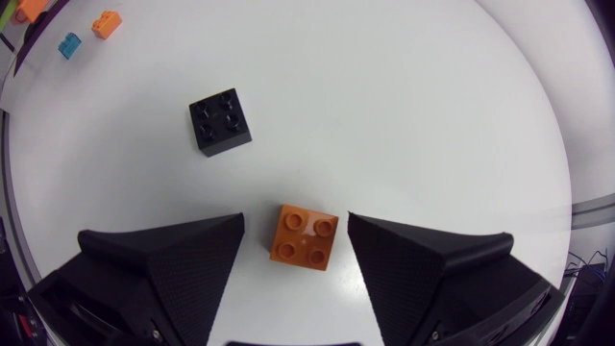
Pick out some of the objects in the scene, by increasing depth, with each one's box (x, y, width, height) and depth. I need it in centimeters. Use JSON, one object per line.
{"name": "orange toy brick", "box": [270, 205, 68, 66], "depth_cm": 11.0}
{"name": "black toy brick", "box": [189, 88, 63, 69], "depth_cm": 12.1}

